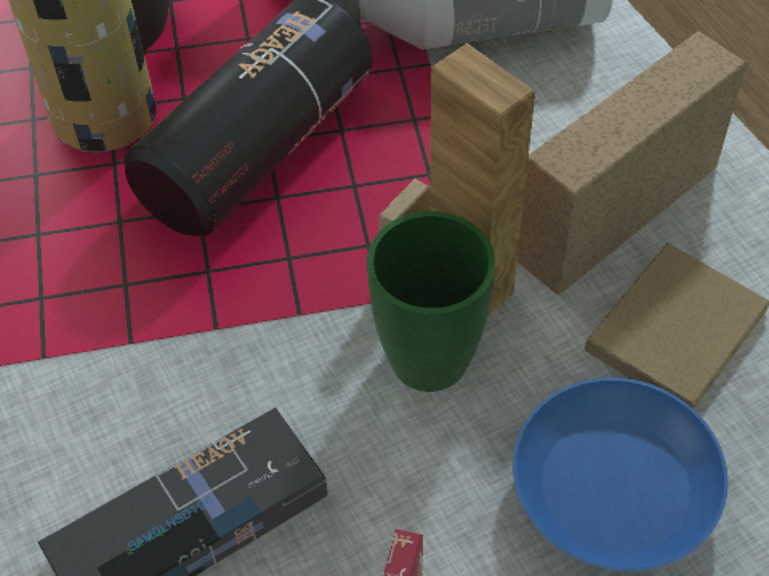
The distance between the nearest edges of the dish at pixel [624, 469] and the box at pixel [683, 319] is 0.4 inches.
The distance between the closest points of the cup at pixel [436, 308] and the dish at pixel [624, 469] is 1.4 inches.
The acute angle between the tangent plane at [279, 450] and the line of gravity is 90 deg.
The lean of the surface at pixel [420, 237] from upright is 2 deg.
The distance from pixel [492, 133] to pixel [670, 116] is 4.4 inches.
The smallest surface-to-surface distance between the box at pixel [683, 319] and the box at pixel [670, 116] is 0.7 inches.
